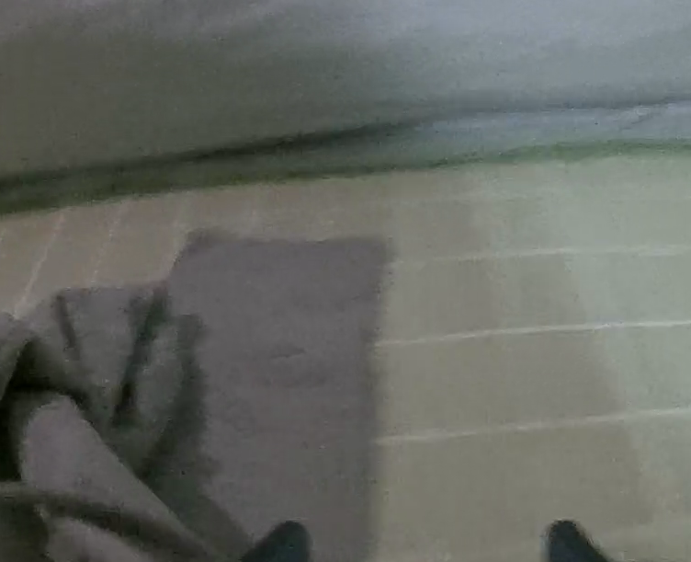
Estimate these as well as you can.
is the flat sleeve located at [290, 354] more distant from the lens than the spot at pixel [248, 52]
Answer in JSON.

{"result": false}

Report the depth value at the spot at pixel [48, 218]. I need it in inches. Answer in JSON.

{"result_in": 15.2}

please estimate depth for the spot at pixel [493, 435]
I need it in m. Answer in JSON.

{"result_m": 0.236}

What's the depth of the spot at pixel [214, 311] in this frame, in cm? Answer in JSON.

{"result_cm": 30.5}

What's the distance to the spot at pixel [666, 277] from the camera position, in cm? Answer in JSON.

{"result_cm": 28.8}

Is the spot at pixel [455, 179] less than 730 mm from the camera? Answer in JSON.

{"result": true}

